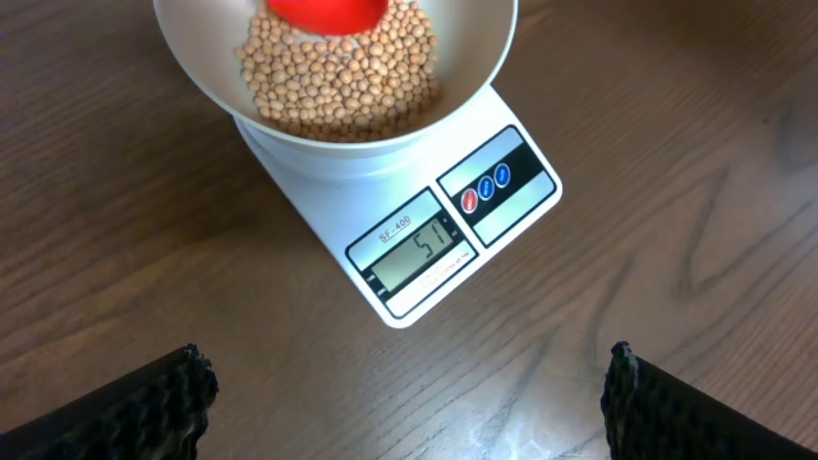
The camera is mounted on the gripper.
The lateral correction needed for the scale seen at x=435, y=243 is to the right.
Counting only the direction the gripper points, the scale seen at x=435, y=243 is ahead of the jaw tips by 0.161 meters.
